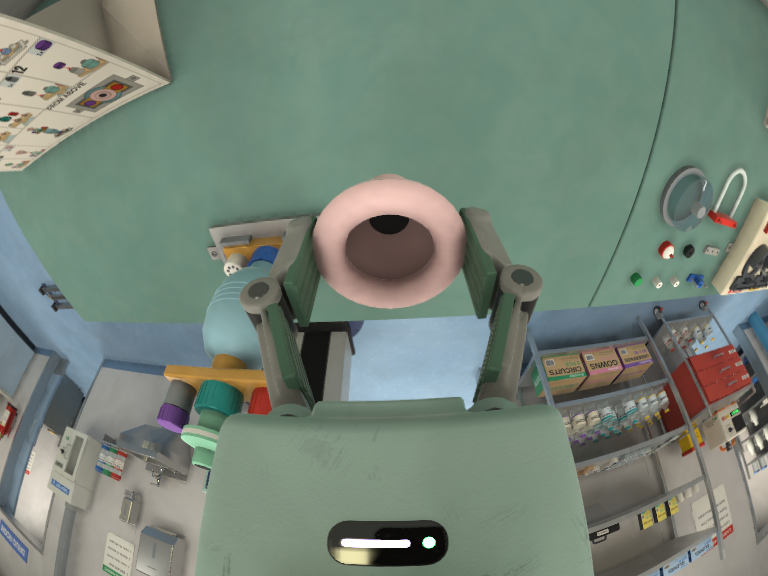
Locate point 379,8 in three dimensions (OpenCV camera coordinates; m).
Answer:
(-0.004, -0.272, 0.225)

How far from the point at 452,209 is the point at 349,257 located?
5.8 cm

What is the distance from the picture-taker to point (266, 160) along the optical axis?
1.118 ft

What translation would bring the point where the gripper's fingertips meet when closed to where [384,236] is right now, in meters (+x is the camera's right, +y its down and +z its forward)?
(-0.002, -0.009, 0.025)

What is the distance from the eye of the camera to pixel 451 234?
0.12m

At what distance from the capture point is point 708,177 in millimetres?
308

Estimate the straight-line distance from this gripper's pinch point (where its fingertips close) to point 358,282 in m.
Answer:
0.02

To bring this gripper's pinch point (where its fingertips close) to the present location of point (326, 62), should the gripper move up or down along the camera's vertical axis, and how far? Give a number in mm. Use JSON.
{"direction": "up", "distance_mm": 213}

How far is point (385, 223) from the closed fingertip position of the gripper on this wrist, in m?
0.03

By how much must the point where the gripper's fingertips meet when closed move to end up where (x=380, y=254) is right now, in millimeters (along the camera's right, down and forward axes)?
(-4, 0, 26)

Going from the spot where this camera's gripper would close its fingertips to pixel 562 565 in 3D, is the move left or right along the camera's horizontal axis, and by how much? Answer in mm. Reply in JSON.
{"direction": "right", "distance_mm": 26}

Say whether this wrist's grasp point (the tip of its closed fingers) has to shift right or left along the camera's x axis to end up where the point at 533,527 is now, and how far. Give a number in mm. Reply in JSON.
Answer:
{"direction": "right", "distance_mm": 22}

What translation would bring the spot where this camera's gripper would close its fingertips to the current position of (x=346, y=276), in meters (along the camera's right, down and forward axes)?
(-0.019, 0.013, 0.002)

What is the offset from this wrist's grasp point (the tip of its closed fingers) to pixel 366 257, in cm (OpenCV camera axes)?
(-1.1, 0.2, 2.4)

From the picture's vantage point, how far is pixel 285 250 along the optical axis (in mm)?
118

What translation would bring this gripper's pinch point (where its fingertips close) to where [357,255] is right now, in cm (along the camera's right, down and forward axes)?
(-1.6, 0.1, 2.1)

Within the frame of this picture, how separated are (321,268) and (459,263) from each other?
2.29 inches

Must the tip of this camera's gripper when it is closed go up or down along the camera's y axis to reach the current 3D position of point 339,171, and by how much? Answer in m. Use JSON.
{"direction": "up", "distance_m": 0.120}

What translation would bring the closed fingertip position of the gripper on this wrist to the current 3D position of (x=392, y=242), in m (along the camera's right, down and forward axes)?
(0.002, -0.006, 0.025)

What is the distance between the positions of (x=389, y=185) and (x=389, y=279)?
0.06 m
